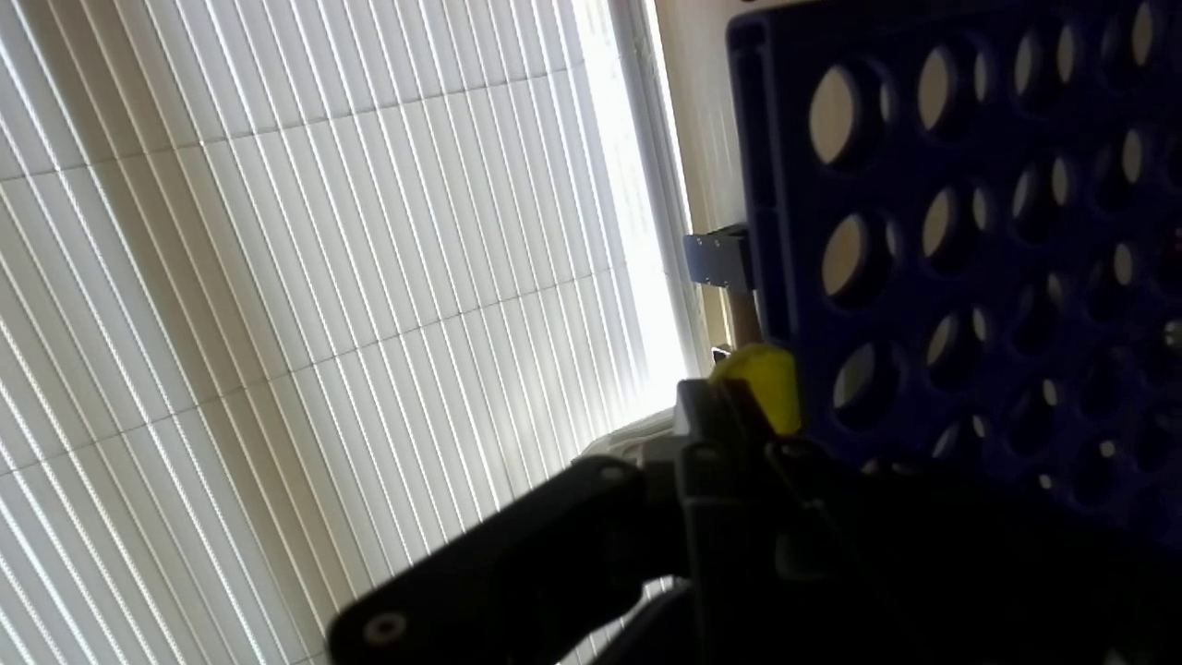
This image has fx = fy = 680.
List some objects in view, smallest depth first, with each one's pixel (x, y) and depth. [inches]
blue connect four board: [965, 218], 6.9 in
white window blind: [297, 297], 24.5 in

